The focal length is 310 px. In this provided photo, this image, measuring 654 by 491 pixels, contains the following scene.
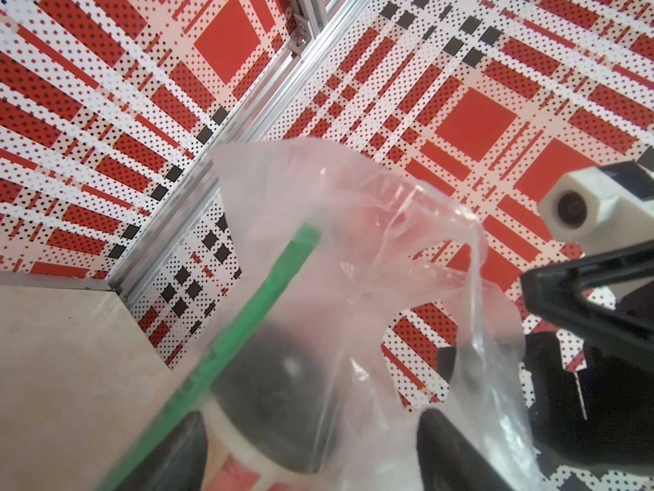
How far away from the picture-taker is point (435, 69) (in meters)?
0.426

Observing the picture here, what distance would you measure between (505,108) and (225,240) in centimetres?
40.7

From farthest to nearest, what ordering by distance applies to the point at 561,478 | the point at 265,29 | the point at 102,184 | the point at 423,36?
the point at 423,36, the point at 265,29, the point at 102,184, the point at 561,478

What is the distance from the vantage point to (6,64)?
0.244 metres

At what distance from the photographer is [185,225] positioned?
18.14 inches

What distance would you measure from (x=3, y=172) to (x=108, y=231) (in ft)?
0.423

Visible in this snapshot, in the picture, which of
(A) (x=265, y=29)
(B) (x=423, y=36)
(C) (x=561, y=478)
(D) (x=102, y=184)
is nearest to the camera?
(C) (x=561, y=478)

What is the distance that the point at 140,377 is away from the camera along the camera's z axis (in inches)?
12.76

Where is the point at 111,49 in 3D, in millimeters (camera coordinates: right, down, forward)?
(-210, -178, 292)

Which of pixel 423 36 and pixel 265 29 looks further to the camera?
pixel 423 36

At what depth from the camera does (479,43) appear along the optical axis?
0.419m

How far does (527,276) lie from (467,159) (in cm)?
32.9

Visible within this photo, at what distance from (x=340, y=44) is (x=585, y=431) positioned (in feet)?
1.607

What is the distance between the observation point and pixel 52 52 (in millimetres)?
261

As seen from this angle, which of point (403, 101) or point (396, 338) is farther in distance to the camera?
point (403, 101)

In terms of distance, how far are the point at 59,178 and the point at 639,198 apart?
485 mm

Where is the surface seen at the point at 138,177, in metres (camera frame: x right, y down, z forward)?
(-0.249, -0.083, 0.393)

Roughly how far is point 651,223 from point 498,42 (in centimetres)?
34.8

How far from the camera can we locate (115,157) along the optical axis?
14.06 inches

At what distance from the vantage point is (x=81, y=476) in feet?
0.691

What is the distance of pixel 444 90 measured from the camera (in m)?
0.418

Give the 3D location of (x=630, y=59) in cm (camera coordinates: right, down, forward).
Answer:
(34.8, -20.1, 37.8)

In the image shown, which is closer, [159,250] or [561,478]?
[561,478]
